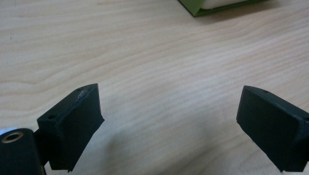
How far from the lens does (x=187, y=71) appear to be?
14.3 cm

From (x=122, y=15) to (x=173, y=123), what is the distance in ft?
0.472

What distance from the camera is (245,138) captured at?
11.1 cm

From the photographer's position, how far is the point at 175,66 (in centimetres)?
14.6

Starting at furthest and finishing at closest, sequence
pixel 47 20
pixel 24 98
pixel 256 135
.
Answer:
pixel 47 20 → pixel 24 98 → pixel 256 135

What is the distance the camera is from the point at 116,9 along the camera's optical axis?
0.195 meters

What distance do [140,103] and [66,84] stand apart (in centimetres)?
6.5

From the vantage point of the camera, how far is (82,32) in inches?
6.69

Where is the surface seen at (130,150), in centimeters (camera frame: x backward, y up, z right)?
(-10.5, -4.2, -1.5)

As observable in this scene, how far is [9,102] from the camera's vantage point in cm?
12.2

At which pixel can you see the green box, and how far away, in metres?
[204, 8], 0.176 metres

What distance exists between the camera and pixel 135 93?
13.0cm

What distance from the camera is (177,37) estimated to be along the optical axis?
0.169 metres

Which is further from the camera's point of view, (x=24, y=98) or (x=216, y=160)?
(x=24, y=98)

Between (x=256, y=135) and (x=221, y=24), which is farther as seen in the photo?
(x=221, y=24)

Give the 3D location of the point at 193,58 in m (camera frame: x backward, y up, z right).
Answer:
(-0.152, 0.028, 0.038)

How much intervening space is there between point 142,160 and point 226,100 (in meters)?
0.080

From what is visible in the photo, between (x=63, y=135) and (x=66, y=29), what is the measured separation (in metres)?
0.149
